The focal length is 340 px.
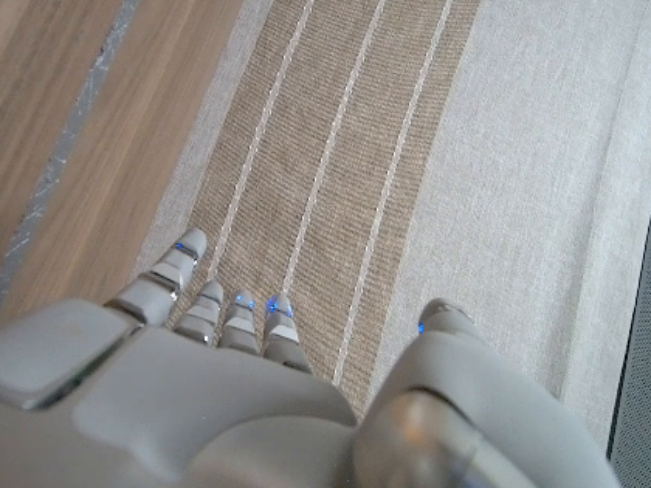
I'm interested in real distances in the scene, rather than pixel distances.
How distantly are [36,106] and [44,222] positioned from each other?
0.254 feet

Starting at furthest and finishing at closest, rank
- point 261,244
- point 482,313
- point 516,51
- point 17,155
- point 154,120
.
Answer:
point 516,51
point 482,313
point 261,244
point 154,120
point 17,155

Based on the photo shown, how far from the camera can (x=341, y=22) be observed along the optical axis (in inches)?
22.94

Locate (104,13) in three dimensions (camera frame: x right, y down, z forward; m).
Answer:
(-0.141, -0.136, 0.208)

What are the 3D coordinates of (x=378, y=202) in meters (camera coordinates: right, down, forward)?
(0.076, -0.057, 0.542)

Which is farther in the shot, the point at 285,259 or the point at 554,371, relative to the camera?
the point at 554,371

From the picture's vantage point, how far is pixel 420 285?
1.768ft

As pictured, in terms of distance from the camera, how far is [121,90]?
25.9cm

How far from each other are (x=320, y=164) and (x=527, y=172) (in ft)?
1.171

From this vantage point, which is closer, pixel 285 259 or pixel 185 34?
pixel 185 34

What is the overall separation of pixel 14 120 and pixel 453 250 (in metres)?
0.543

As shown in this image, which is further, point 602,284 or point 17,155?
point 602,284

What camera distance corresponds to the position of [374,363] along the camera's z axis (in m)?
0.493

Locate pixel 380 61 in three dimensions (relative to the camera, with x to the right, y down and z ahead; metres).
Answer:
(0.083, -0.271, 0.591)

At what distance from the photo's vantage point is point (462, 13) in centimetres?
64.9

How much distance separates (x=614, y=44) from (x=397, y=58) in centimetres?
43.9

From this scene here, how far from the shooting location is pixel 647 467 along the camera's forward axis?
0.690 meters

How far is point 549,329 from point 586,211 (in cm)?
20.5

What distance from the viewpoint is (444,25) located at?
25.00 inches

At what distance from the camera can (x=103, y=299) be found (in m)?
0.359

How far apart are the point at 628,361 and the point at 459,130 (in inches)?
19.77

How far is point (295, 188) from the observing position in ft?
1.663

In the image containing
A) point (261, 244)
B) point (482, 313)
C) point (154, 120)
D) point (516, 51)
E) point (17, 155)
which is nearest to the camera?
point (17, 155)
